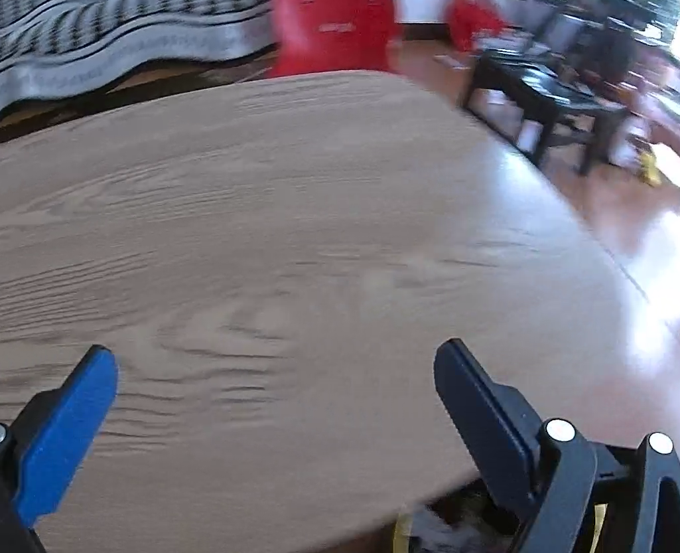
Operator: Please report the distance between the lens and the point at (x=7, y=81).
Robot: 71.3 cm
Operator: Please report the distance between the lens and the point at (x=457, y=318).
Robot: 28.3 cm
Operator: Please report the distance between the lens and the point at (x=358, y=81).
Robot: 53.4 cm
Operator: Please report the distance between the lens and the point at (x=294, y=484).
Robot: 20.5 cm
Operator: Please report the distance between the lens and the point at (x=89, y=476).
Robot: 18.7 cm
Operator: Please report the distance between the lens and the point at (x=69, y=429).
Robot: 7.3 cm
